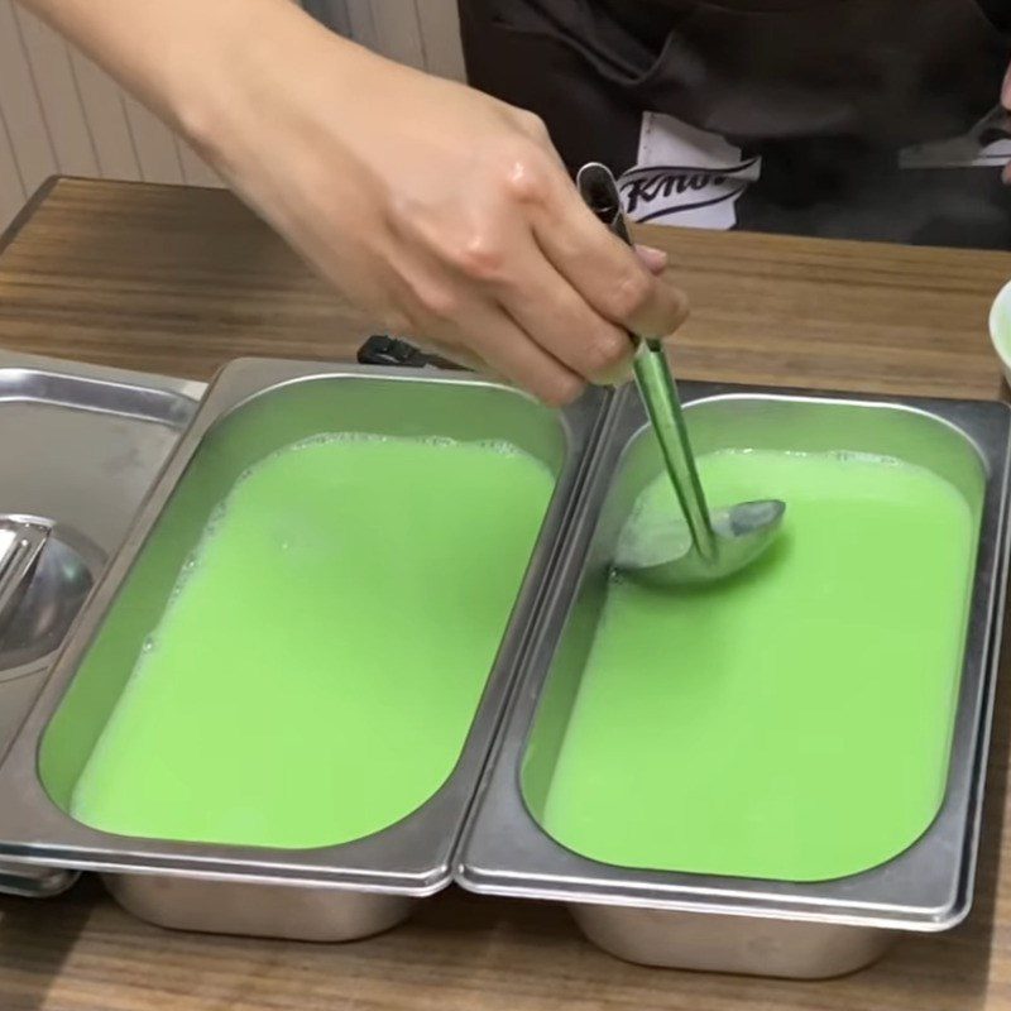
Find the real distance, not the image one, between the ladle handle seen at column 656, row 378 and the spot at column 1001, row 786.
219 mm
please estimate depth for the spot at column 287, row 689
1152 mm
Let me know whether the ladle handle is farther from the camera than 780 mm. Reply YES or NO.
YES
distance from camera to the spot at column 311, row 401?
1266 mm
